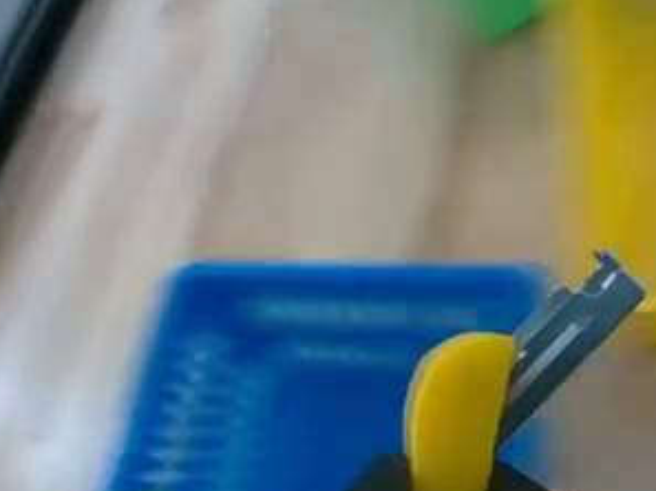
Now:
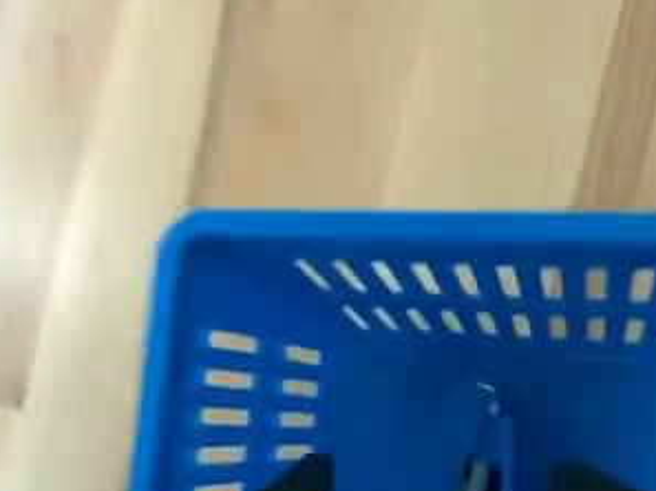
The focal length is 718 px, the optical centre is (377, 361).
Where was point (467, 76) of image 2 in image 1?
[344, 222]
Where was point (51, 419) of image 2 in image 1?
[66, 447]
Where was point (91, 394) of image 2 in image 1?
[95, 428]
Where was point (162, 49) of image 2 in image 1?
[166, 215]
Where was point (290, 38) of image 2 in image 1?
[243, 206]
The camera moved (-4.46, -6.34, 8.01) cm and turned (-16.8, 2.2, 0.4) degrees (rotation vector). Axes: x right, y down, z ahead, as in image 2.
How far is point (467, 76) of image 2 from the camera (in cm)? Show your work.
In image 1: (344, 222)
Lens distortion: small
Corrected for the turn = (344, 222) rotated by (16.8, -2.2, -0.4) degrees = (309, -17)
Disparity in x = 309 - 467 = -158 px
Pixels from centre = 309 - 377 = -68 px
Depth = (focal length * move right - pixels from centre * move ahead) / disparity = (718 * (-4.46) - (-68) * 8.01) / (-158) = (-3202.28 - (-544.68)) / (-158) = -2657.6 / (-158) = 16.8 cm
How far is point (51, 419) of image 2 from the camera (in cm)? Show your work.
In image 1: (66, 447)
Lens distortion: small
Corrected for the turn = (66, 447) rotated by (16.8, -2.2, -0.4) degrees = (30, 237)
Disparity in y = 237 - 419 = -182 px
Pixels from centre = 237 - 361 = -124 px
Depth = (focal length * move down - pixels from centre * move ahead) / disparity = (718 * (-6.34) - (-124) * 8.01) / (-182) = (-4552.12 - (-993.24)) / (-182) = -3558.88 / (-182) = 19.6 cm
